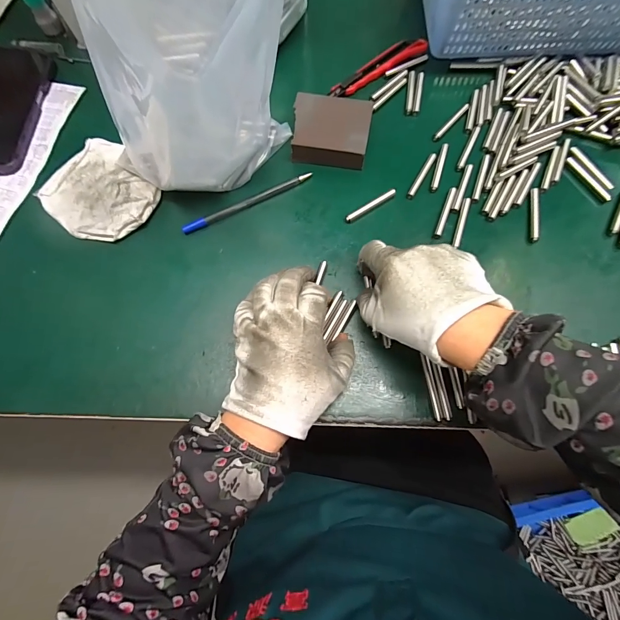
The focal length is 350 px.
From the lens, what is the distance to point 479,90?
15.40 inches

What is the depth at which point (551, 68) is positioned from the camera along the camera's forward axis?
1.274 ft

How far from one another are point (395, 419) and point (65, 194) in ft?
1.298

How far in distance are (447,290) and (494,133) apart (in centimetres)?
25.5

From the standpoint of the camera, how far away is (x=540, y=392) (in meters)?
0.189

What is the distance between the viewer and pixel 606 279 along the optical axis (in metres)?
0.323

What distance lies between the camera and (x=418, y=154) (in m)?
0.366

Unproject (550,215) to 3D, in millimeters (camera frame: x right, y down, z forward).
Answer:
(237, -93, 341)

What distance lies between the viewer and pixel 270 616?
0.700 feet

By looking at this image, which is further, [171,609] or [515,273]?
[515,273]

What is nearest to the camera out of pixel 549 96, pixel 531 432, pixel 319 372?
pixel 531 432

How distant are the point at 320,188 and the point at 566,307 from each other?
259 millimetres

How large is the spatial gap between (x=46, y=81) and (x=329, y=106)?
0.342 m

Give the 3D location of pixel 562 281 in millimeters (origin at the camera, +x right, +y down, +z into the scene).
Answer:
(235, -27, 322)

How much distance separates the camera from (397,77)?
1.317ft

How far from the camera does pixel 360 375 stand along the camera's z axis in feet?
0.981

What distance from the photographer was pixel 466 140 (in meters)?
0.371

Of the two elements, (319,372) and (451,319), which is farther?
(319,372)

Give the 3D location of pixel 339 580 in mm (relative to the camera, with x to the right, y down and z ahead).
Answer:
(21, 191, 244)

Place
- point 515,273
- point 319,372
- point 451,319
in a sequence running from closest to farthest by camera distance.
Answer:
point 451,319 → point 319,372 → point 515,273

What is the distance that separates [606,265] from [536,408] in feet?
0.756

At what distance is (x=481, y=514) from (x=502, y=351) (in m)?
0.311

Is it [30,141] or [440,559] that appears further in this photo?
[30,141]
